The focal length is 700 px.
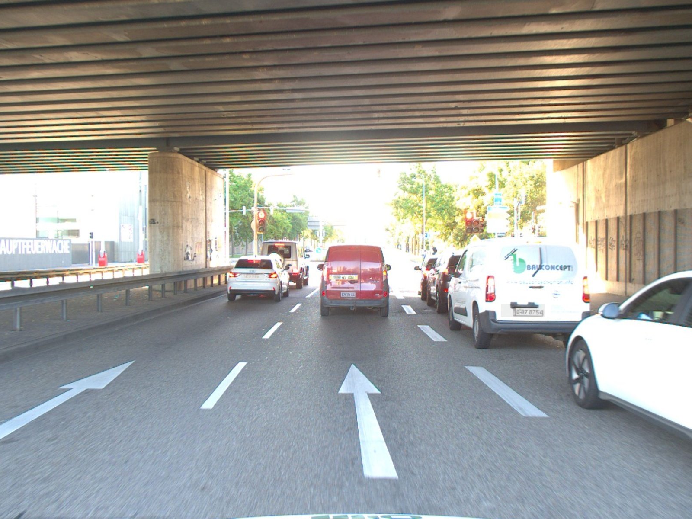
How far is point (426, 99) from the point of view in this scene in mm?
17369

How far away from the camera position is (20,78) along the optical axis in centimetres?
1472

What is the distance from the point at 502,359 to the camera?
432 inches

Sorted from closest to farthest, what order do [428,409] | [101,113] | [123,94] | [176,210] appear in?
[428,409] → [123,94] → [101,113] → [176,210]

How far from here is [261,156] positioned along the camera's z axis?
27832mm

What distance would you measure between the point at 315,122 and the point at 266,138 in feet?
15.2

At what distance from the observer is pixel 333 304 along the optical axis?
17.4 metres

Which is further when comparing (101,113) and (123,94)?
(101,113)

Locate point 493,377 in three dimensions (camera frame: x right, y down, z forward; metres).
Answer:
(1.92, 1.46, 9.12)

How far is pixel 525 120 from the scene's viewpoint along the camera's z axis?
2059cm

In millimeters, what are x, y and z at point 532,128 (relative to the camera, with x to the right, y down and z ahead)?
(6189, -4141, 23329)

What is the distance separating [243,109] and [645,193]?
12.0 metres

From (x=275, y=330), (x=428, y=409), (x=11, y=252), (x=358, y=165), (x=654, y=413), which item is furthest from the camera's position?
(x=11, y=252)

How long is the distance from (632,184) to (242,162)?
52.0ft

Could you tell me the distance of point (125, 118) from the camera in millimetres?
19435

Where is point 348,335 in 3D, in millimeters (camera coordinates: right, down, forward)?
(55, 1422, 13633)

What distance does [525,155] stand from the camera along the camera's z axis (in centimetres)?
2852

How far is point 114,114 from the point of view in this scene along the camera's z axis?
18.8 meters

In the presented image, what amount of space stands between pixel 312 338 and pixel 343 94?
6.25m

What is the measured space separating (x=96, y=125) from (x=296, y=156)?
9.45m

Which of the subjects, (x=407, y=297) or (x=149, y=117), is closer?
(x=149, y=117)

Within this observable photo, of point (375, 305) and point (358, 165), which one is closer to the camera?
point (375, 305)

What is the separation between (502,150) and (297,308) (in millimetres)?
11616
